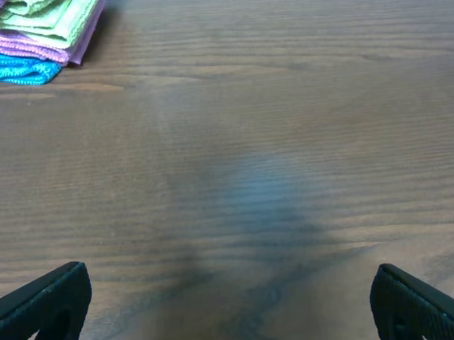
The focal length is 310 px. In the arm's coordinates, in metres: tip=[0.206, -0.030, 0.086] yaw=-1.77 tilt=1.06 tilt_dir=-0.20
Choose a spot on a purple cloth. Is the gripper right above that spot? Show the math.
Purple cloth: at (8, 42)
Spot straight below the gripper: (226, 326)
Offset right in the picture ~ -0.193 m
Offset up in the picture ~ 0.216 m
Picture right, in the arm's axes = (cos(yaw), sin(yaw)) = (cos(-1.77), sin(-1.77)) = (-0.198, -0.980)
Picture up, in the arm's axes = (-sin(yaw), cos(yaw)) = (0.980, -0.198)
Move = offset right * picture right + offset up * picture up = -0.193 * (-0.198, -0.980) + 0.216 * (0.980, -0.198) = (0.250, 0.146) m
Target = tip + move = (0.206, -0.030) + (0.250, 0.146) = (0.456, 0.116) m
Length of the move = sqrt(0.250**2 + 0.146**2) = 0.290 m
Lined up (within 0.02 m)? 0.290 >= 0.02, so no
